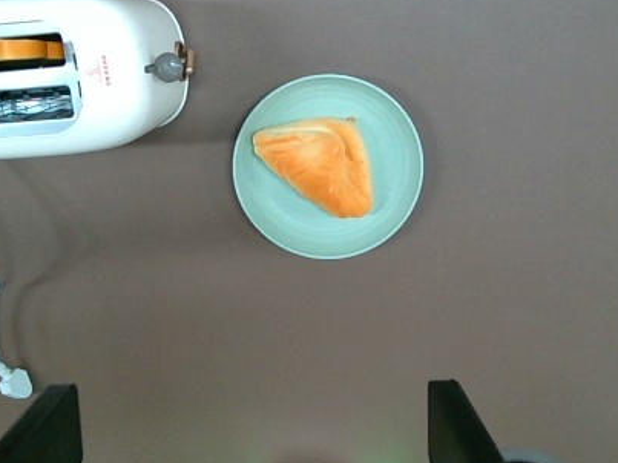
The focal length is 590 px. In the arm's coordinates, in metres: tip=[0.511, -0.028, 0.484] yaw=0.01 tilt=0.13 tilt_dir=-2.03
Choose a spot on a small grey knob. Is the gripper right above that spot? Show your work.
Small grey knob: at (169, 66)
Going straight down, the gripper lands at: (315, 114)
Gap right in the image ≈ -0.114 m
Gap up in the image ≈ 0.060 m
Image right, in the arm's axes = (cos(yaw), sin(yaw)) = (cos(0.01), sin(0.01)) = (1.000, 0.010)
Image up, in the arm's axes = (-sin(yaw), cos(yaw)) = (-0.010, 1.000)
Move = gap right × image right + gap up × image up = -0.114 × (1.000, 0.010) + 0.060 × (-0.010, 1.000) = (-0.115, 0.059) m
New position = tip + move = (0.511, -0.028) + (-0.115, 0.059) = (0.396, 0.031) m
Length of the move = √((-0.115)² + 0.059²) = 0.129 m
Lined up (within 0.02 m)? 0.129 ≥ 0.02, so no
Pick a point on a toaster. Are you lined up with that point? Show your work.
Toaster: at (29, 72)
Going straight down, the gripper lands at: (315, 114)
Gap right in the image ≈ -0.224 m
Gap up in the image ≈ 0.058 m
Image right, in the arm's axes = (cos(yaw), sin(yaw)) = (cos(0.01), sin(0.01)) = (1.000, 0.010)
Image up, in the arm's axes = (-sin(yaw), cos(yaw)) = (-0.010, 1.000)
Move = gap right × image right + gap up × image up = -0.224 × (1.000, 0.010) + 0.058 × (-0.010, 1.000) = (-0.225, 0.056) m
New position = tip + move = (0.511, -0.028) + (-0.225, 0.056) = (0.286, 0.028) m
Length of the move = √((-0.225)² + 0.056²) = 0.232 m
Lined up (within 0.02 m)? 0.232 ≥ 0.02, so no
